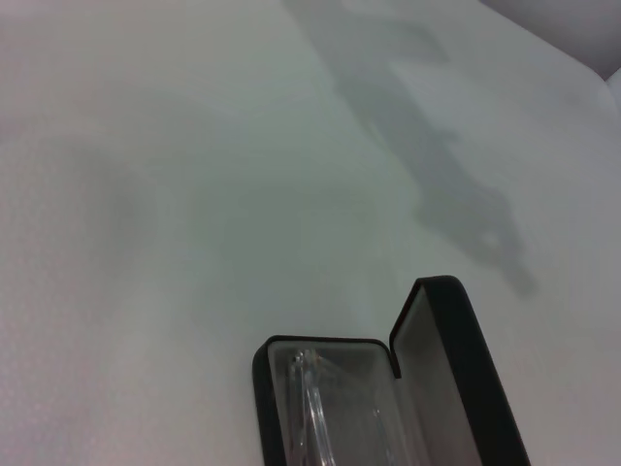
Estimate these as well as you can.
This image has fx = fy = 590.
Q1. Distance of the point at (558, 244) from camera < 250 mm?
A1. nope

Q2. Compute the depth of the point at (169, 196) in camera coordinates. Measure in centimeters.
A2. 28 cm

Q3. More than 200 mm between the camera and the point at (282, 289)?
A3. yep

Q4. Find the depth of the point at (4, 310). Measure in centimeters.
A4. 22 cm

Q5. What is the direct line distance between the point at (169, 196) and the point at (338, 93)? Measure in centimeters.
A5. 16 cm

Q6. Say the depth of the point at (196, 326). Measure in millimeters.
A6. 252 mm

